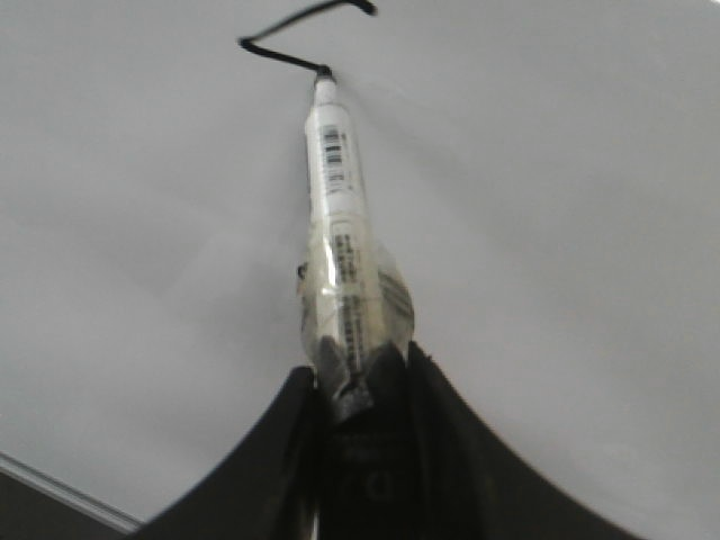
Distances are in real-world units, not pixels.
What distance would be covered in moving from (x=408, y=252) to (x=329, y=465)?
14.2 centimetres

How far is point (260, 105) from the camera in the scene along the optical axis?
0.685 feet

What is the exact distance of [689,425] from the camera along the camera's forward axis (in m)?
0.215

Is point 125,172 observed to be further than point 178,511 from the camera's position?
Yes

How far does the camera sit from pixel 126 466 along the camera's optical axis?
0.310m

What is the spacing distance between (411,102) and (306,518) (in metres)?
0.161

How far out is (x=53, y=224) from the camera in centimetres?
24.2

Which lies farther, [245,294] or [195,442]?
[195,442]

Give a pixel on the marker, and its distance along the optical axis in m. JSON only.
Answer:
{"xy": [339, 215], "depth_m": 0.119}

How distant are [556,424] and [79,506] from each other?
11.47 inches

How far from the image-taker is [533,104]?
0.191m

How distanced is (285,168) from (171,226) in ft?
0.181

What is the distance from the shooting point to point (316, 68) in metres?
0.202

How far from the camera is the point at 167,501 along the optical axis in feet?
1.044

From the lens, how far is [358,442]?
8.8cm

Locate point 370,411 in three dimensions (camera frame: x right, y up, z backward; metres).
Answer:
(0.002, -0.026, -0.093)

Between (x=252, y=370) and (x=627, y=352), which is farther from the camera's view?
(x=252, y=370)

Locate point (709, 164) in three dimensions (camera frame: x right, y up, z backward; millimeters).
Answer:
(119, 31, -188)
